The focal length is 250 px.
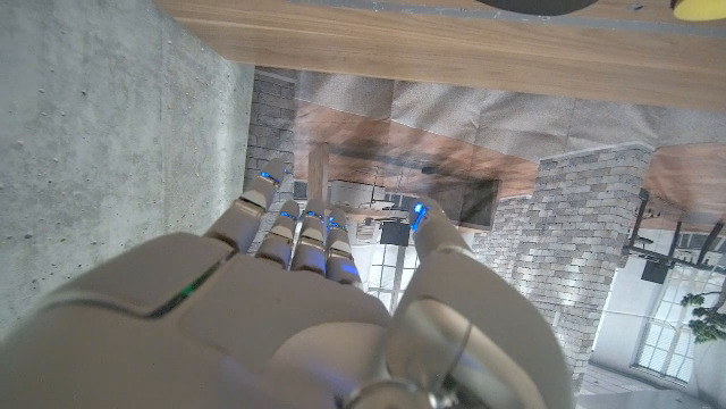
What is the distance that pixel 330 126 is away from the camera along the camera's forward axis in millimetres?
607

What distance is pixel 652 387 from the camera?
0.72 metres

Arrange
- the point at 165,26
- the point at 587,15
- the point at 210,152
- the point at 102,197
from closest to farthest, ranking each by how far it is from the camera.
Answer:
the point at 587,15 < the point at 102,197 < the point at 165,26 < the point at 210,152

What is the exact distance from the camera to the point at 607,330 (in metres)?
0.70

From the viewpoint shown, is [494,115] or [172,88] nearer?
[172,88]

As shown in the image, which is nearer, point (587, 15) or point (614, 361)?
point (587, 15)

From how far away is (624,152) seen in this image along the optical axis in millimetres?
625

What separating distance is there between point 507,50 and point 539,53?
5.2 cm

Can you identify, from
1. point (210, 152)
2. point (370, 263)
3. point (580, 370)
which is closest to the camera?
point (210, 152)

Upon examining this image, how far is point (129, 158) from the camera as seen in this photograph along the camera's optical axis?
0.38 meters

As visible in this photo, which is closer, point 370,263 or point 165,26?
point 165,26

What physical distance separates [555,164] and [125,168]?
866 millimetres

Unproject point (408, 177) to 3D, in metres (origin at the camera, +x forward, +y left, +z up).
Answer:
(0.624, -0.126, 0.075)

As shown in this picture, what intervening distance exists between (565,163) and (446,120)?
31.3cm

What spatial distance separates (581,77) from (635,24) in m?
0.17

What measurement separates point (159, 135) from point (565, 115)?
33.61 inches

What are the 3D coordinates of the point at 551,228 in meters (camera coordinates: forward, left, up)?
(0.647, -0.498, -0.044)

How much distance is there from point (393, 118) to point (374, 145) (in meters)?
0.07

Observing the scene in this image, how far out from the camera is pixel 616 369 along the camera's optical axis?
0.71 m

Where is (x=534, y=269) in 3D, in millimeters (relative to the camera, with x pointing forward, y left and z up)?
(664, -466, -145)

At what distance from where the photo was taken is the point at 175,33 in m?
0.44

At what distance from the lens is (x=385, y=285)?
0.67m

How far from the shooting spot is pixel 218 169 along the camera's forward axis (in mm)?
605
